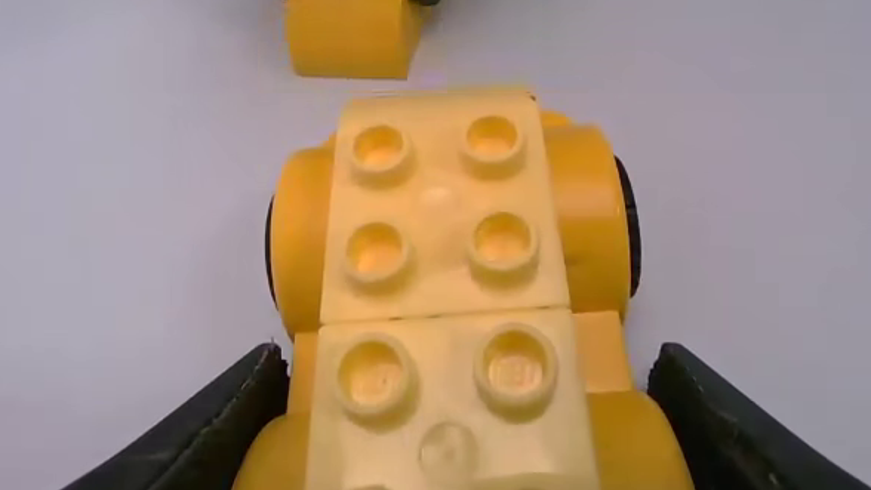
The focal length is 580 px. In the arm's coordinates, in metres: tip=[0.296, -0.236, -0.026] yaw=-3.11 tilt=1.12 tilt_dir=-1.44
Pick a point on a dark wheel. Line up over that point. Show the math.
Dark wheel: pixel (622, 175)
Spot straight below the gripper: (463, 379)
Offset right in the image ≈ 0.030 m
Offset up in the image ≈ 0.027 m
Image right, in the arm's axes = (cos(yaw), sin(yaw)) = (cos(-3.11), sin(-3.11)) = (-1.000, -0.032)
Image up, in the arm's axes = (-sin(yaw), cos(yaw)) = (0.032, -1.000)
Move = offset right × image right + offset up × image up = 0.030 × (-1.000, -0.032) + 0.027 × (0.032, -1.000) = (-0.029, -0.028) m
Goal = tip + move = (0.296, -0.236) + (-0.029, -0.028) = (0.267, -0.264) m
Length of the move = √((-0.029)² + (-0.028)²) = 0.040 m
Lined up before moving (within 0.02 m)? 0.040 ≥ 0.02, so no
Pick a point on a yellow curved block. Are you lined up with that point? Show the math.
Yellow curved block: pixel (353, 22)
Spot straight below the gripper: (463, 379)
Offset right in the image ≈ -0.028 m
Offset up in the image ≈ 0.092 m
Image right, in the arm's axes = (cos(yaw), sin(yaw)) = (cos(-3.11), sin(-3.11)) = (-1.000, -0.032)
Image up, in the arm's axes = (-sin(yaw), cos(yaw)) = (0.032, -1.000)
Move = offset right × image right + offset up × image up = -0.028 × (-1.000, -0.032) + 0.092 × (0.032, -1.000) = (0.031, -0.091) m
Goal = tip + move = (0.296, -0.236) + (0.031, -0.091) = (0.327, -0.327) m
Length of the move = √(0.031² + (-0.091)²) = 0.096 m
Lined up (within 0.02 m)? 0.096 ≥ 0.02, so no
